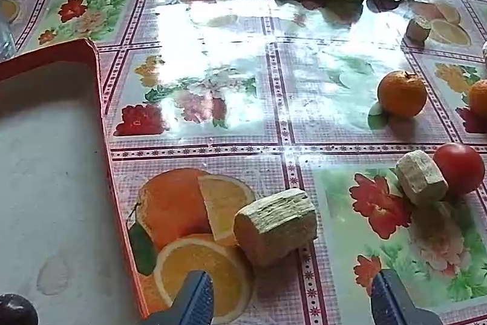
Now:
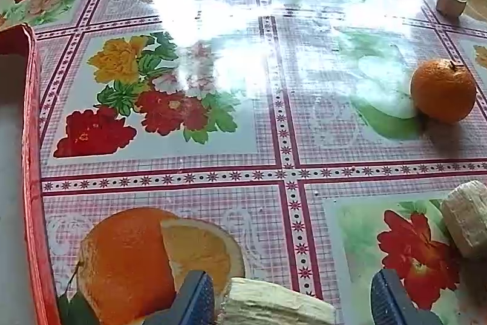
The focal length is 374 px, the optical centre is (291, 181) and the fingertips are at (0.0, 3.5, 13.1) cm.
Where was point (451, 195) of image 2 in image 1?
[401, 160]
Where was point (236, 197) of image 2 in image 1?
[250, 162]
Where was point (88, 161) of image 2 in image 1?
[141, 139]
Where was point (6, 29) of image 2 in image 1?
[60, 43]
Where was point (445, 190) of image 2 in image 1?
[399, 160]
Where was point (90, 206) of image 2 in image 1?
[145, 167]
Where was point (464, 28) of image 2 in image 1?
[428, 50]
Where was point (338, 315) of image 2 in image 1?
[320, 237]
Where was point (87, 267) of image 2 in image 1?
[143, 206]
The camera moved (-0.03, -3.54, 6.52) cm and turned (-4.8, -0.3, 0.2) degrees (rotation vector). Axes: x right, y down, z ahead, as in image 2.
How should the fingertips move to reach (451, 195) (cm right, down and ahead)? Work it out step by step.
In image 1: (401, 160)
Lens distortion: noticeable, but triangulation still works here
Without the rotation = (401, 160) rotated by (4.8, 0.3, -0.2) degrees = (404, 128)
Shift in y = 128 - 195 = -67 px
Pixels from centre = 128 - 181 = -53 px
Depth = (focal length * move down - pixels from centre * move ahead) / shift = (374 * (-3.54) - (-53) * 6.52) / (-67) = (-1323.96 - (-345.56)) / (-67) = -978.4 / (-67) = 14.6 cm
Right of the camera ≈ 6.7 cm
Down from the camera ≈ 0.6 cm
From the fingertips = (right, down, depth) - fingertips = (6.7, 0.6, 14.6) - (0.0, 3.5, 13.1) = (6.7, -2.9, 1.5) cm
Between the fingers? no
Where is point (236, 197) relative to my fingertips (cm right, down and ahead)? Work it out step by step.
In image 1: (250, 162)
Lens distortion: small
Without the rotation = (250, 162) rotated by (4.8, 0.3, -0.2) degrees = (252, 131)
Shift in y = 131 - 197 = -66 px
Pixels from centre = 131 - 181 = -50 px
Depth = (focal length * move down - pixels from centre * move ahead) / shift = (374 * (-3.54) - (-50) * 6.52) / (-66) = (-1323.96 - (-326)) / (-66) = -997.96 / (-66) = 15.1 cm
Right of the camera = (x - centre x) * depth / focal length = (236 - 291) * 15.1 / 374 = -2.2 cm
Down from the camera = (y - centre y) * depth / focal length = (197 - 181) * 15.1 / 374 = 0.6 cm
From the fingertips = (right, down, depth) - fingertips = (-2.2, 0.6, 15.1) - (0.0, 3.5, 13.1) = (-2.2, -2.9, 2.0) cm
Between the fingers? no
